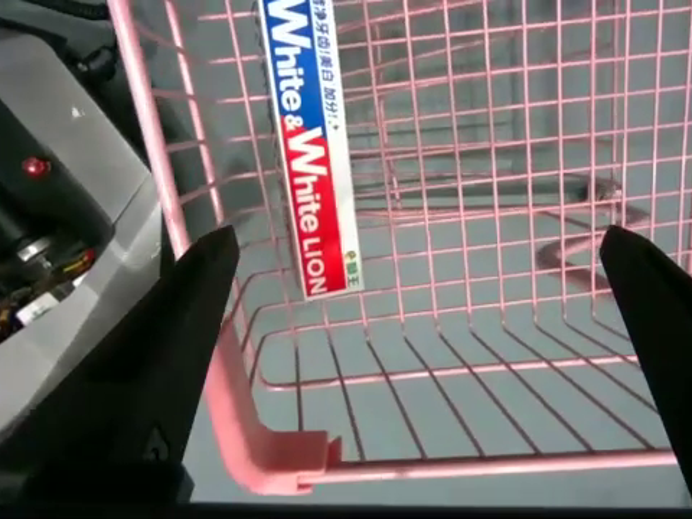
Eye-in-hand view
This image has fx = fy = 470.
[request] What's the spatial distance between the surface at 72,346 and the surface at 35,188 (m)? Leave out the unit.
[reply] 0.236
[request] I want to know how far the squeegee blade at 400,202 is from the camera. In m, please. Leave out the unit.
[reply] no squeegee blade in this image
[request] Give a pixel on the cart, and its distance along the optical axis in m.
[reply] 268,447, 0.226 metres
